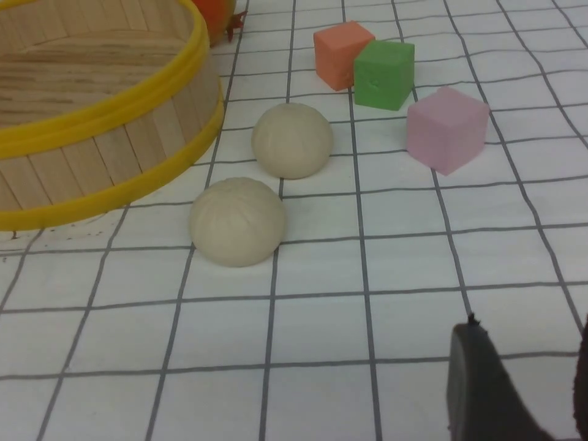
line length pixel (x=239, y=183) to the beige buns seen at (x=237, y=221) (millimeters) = 23
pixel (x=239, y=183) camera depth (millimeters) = 296
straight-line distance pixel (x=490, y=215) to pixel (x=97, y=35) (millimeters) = 349
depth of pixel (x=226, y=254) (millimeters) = 292
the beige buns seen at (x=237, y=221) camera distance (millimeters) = 285
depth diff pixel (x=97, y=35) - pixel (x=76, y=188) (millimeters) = 133
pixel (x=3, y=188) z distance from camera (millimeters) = 326
